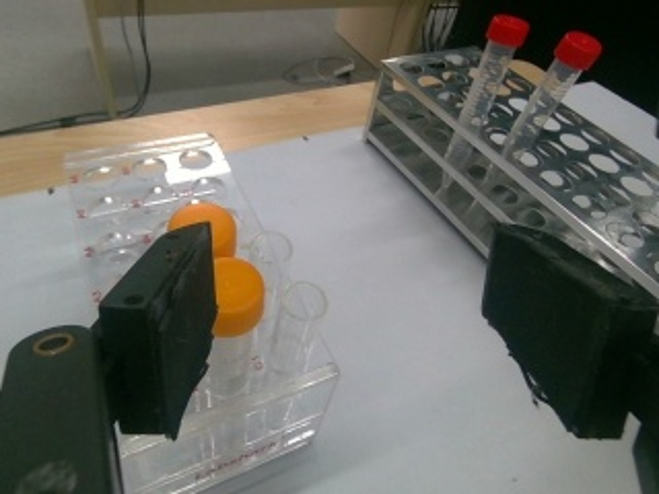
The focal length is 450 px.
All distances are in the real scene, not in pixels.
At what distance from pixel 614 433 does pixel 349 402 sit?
170 mm

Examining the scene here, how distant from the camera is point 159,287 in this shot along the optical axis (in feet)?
0.23

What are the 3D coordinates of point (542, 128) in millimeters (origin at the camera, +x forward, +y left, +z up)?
(296, -137, 77)

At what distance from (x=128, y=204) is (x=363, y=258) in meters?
0.15

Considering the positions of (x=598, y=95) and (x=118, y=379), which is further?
(x=598, y=95)

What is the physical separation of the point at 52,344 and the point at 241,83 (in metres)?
1.87

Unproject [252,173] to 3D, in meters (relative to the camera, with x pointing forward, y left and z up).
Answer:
(0.341, 0.060, 0.056)

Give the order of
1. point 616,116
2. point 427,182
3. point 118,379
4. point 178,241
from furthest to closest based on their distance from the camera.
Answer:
point 616,116 → point 427,182 → point 178,241 → point 118,379

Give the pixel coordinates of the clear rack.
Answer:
(178, 175)

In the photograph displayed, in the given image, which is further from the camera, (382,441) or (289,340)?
(382,441)

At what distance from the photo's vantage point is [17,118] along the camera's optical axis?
4.670 ft

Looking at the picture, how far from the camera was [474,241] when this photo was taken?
316 mm

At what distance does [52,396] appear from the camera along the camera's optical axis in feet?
0.18

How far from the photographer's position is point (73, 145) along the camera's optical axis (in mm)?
363

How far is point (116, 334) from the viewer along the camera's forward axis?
0.07 m

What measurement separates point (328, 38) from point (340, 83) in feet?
1.54

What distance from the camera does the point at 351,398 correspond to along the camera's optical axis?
0.23 m

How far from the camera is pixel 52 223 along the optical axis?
0.909 ft
